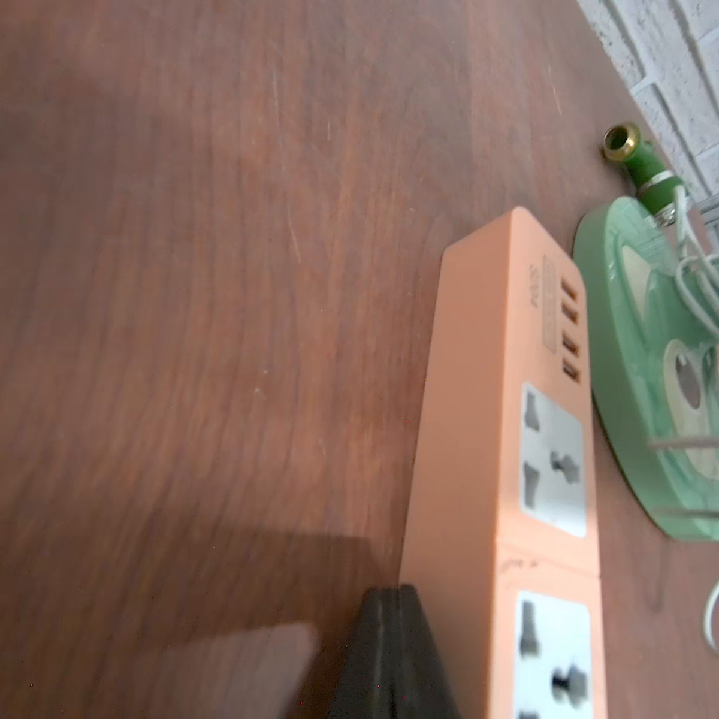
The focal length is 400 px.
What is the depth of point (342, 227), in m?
0.12
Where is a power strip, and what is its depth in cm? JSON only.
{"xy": [499, 552], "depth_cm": 8.2}
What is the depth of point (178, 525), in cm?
7.3
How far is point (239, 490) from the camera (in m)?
0.08
